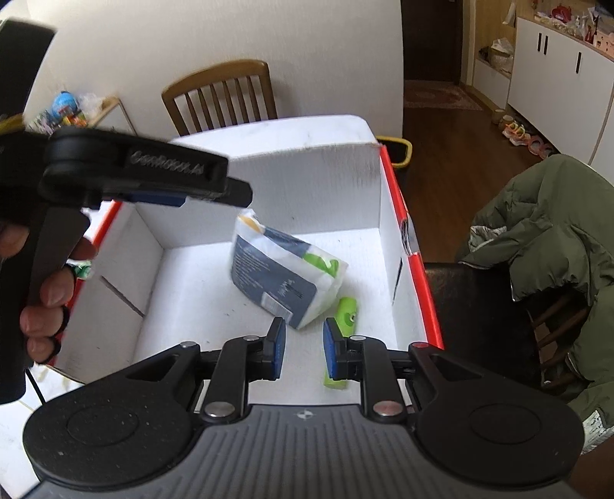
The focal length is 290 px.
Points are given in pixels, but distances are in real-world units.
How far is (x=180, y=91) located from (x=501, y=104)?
2.430m

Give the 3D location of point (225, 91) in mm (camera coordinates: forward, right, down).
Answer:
(998, -321, -668)

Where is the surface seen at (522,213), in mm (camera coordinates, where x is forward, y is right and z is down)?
(455, 443, -86)

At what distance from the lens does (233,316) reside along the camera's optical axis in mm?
278

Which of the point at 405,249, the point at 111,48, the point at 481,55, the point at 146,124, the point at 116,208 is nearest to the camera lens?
the point at 405,249

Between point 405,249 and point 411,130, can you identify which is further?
point 411,130

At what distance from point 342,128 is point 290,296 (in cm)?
35.6

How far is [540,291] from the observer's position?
416mm

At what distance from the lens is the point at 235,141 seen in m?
0.501

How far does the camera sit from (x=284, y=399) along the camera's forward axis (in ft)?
0.725

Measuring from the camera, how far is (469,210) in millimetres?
1299

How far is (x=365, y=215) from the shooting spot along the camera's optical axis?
30.4 cm

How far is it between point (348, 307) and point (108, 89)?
1472mm

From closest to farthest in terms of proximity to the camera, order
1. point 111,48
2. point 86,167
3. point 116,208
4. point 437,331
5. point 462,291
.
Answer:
1. point 86,167
2. point 437,331
3. point 116,208
4. point 462,291
5. point 111,48

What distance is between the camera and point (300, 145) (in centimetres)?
45.4

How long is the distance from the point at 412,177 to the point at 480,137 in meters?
0.819

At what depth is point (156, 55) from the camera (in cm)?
88.9

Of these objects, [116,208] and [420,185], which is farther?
[420,185]

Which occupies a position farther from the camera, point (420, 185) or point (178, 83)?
point (420, 185)

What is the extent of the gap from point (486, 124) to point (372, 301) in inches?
92.30

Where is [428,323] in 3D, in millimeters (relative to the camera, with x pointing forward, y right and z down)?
(139, 66, 36)

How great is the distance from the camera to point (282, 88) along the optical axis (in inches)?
42.37

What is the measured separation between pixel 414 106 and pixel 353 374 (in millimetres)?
2488
